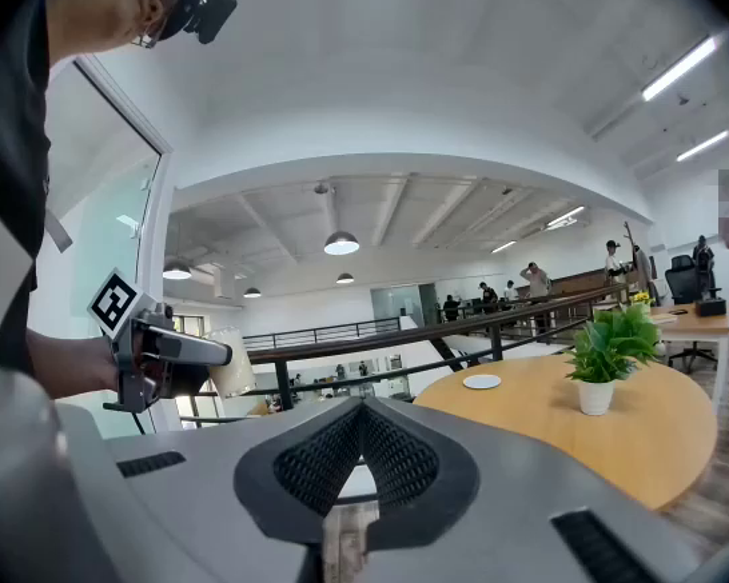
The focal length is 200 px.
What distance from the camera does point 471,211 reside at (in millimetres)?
5112

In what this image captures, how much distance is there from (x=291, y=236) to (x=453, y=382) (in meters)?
5.614

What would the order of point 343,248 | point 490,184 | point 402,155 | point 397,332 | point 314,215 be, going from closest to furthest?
point 397,332
point 402,155
point 343,248
point 490,184
point 314,215

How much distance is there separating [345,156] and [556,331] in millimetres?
2029

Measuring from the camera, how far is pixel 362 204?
185.13 inches

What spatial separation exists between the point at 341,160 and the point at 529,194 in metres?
5.298

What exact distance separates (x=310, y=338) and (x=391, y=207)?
487.1 centimetres

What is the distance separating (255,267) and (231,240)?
7.002ft

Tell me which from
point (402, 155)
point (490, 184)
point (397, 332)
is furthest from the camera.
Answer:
point (490, 184)

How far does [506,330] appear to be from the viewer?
15.742ft

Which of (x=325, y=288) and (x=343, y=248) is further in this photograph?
(x=325, y=288)

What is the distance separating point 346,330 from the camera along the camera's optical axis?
22.398 ft

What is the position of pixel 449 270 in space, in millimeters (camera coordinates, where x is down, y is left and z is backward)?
(-799, -3083, -7039)

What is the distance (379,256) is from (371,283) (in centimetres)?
98.9

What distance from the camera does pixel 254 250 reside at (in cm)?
545.8

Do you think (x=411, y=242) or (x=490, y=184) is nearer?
(x=490, y=184)

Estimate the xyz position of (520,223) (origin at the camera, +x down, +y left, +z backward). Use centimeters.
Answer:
(-231.2, -512.2, -557.6)

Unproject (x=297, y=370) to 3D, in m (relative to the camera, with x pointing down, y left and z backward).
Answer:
(3.185, 2.754, -7.661)

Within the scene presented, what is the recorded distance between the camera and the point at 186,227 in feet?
11.490

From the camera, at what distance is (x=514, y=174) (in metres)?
1.436

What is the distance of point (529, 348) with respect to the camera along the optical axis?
323.8 centimetres

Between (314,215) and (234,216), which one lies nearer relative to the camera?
(234,216)

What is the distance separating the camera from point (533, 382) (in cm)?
58.8
